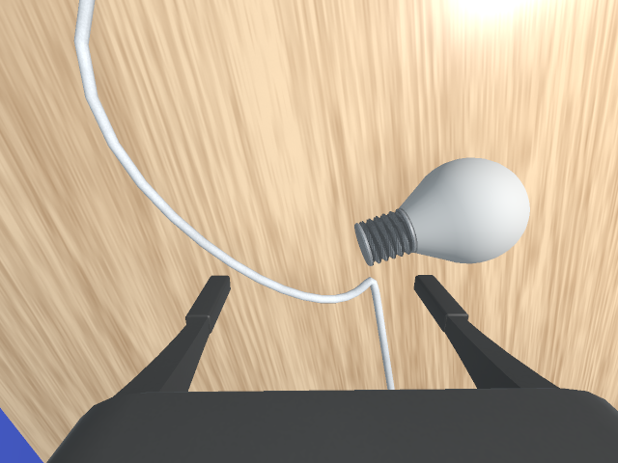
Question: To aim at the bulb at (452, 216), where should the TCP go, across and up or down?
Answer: right 6.1 centimetres / up 3.1 centimetres

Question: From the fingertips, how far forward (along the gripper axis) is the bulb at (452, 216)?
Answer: 0.6 centimetres

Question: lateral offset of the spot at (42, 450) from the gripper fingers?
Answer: left 21.3 centimetres

